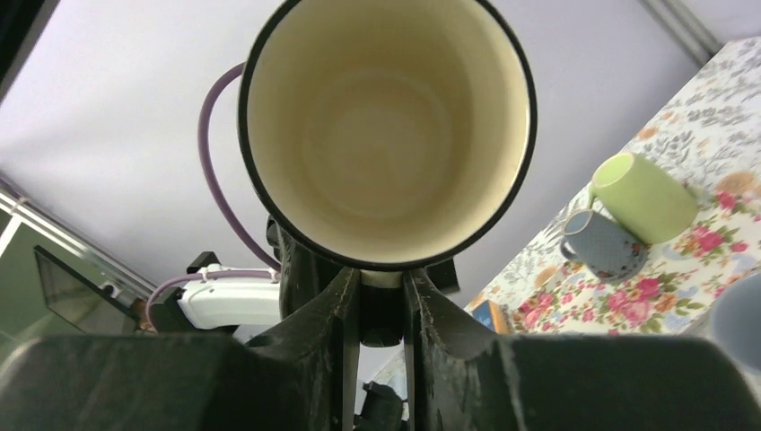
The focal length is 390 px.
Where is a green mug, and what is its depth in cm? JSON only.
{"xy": [648, 202], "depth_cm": 45.6}
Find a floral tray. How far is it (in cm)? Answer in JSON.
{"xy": [656, 303], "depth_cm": 43.0}
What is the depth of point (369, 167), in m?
0.163
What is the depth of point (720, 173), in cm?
47.7
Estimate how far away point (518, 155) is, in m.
0.129
